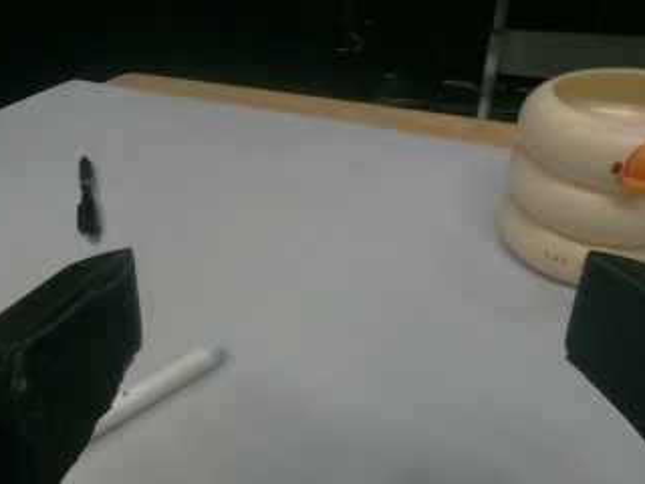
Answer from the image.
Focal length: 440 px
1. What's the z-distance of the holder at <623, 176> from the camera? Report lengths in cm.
About 21cm.
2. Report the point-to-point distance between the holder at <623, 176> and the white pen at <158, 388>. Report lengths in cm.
About 25cm.
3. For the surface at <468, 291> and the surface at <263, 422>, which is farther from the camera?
The surface at <468, 291>.
